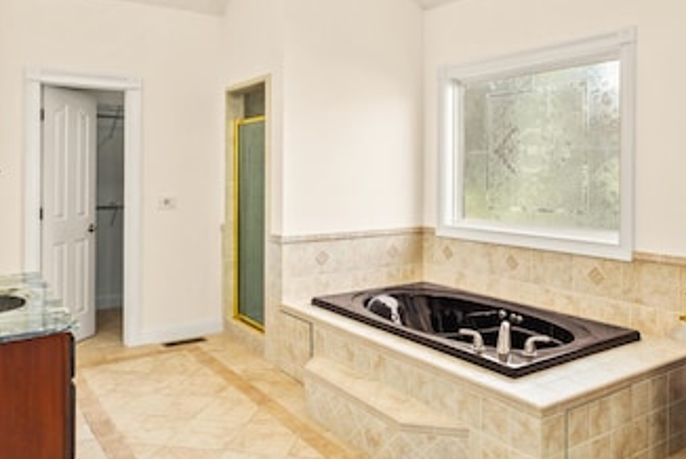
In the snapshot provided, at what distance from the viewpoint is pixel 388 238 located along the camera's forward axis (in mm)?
4503

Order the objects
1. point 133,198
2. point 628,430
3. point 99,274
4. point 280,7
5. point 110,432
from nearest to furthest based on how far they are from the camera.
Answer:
point 628,430, point 110,432, point 280,7, point 133,198, point 99,274

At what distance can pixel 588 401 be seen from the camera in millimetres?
2526

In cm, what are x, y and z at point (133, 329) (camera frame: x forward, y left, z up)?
(472, 156, -73)

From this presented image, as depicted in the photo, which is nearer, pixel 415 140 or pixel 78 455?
pixel 78 455

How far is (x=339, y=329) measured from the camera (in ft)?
11.4

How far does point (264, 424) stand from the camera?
3.33 m

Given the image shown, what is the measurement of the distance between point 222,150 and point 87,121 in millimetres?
1098

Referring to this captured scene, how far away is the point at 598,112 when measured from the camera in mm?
3583

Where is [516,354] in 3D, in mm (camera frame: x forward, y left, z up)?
(2855, -814, -573)

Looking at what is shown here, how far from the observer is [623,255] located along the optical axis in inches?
132

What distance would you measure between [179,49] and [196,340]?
2.29m

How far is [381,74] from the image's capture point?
14.3 feet

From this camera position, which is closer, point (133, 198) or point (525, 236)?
point (525, 236)

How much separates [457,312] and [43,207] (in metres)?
2.99

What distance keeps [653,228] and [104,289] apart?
16.7 ft

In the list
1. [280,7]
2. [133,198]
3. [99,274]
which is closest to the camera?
[280,7]

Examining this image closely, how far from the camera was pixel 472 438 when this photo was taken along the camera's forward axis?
8.81 ft

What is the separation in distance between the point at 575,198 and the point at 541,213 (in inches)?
11.0

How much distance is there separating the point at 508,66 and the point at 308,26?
137 cm

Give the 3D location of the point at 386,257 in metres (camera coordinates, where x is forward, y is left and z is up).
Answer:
(4.50, -0.33, -0.20)

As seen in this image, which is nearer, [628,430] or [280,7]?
[628,430]

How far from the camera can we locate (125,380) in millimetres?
4030
